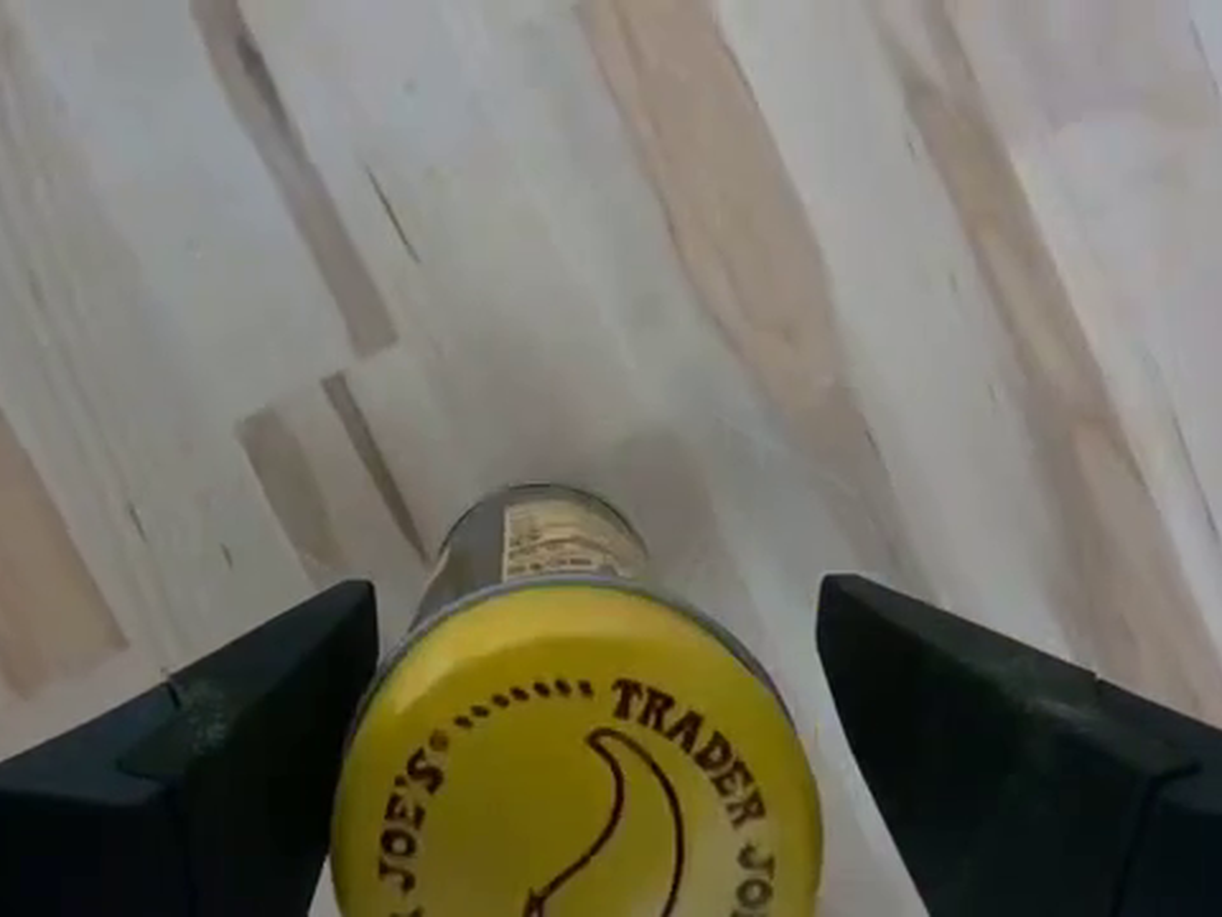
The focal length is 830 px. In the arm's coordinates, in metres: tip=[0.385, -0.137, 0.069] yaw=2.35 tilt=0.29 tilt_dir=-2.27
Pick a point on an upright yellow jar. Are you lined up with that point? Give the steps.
Upright yellow jar: pixel (574, 767)
Spot straight below the gripper: (592, 609)
Error right in the picture ≈ -0.003 m
Error up in the picture ≈ -0.006 m
Picture right, in the arm's axes = (cos(yaw), sin(yaw)) = (cos(2.35), sin(2.35)) = (-0.703, 0.711)
Picture up, in the arm's axes = (-sin(yaw), cos(yaw)) = (-0.711, -0.703)
Move = error right × picture right + error up × picture up = -0.003 × (-0.703, 0.711) + (-0.006) × (-0.711, -0.703) = (0.006, 0.002) m
New position = tip + move = (0.385, -0.137) + (0.006, 0.002) = (0.391, -0.135) m
Length of the move = √(0.006² + 0.002²) = 0.006 m
Lined up (within 0.02 m)? 0.006 < 0.02, so yes
